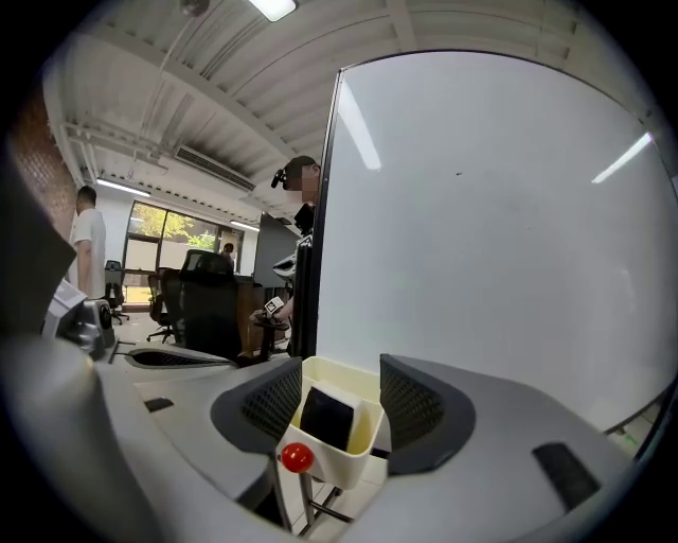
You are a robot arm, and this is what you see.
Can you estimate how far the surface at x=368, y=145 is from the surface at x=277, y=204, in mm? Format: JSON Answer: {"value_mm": 2896}
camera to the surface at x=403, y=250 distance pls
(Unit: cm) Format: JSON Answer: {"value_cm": 19.7}
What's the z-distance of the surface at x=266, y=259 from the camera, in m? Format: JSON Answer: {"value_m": 1.414}
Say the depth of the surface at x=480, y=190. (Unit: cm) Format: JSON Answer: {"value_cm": 15.6}
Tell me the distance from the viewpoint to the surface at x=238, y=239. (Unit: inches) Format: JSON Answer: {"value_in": 114.0}
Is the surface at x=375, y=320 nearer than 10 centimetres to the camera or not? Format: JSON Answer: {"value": false}
